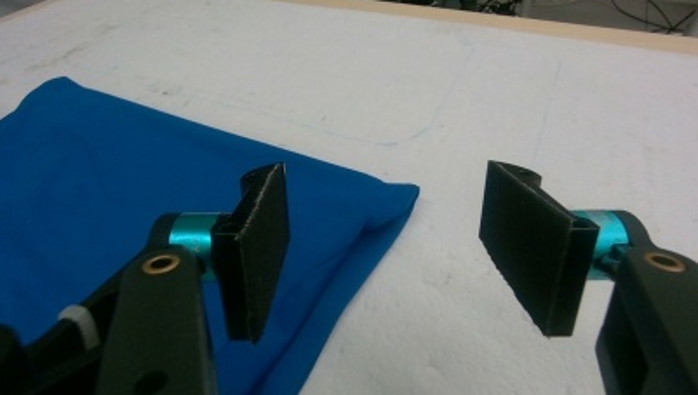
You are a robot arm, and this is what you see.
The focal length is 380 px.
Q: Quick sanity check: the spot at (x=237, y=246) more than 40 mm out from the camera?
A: Yes.
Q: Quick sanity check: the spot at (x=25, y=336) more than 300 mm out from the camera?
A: No.
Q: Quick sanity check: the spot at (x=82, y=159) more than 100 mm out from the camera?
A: Yes.
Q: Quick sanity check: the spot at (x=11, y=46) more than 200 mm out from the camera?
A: Yes.
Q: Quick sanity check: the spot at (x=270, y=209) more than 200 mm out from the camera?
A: No.
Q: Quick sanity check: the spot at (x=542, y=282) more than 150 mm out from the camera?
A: No.
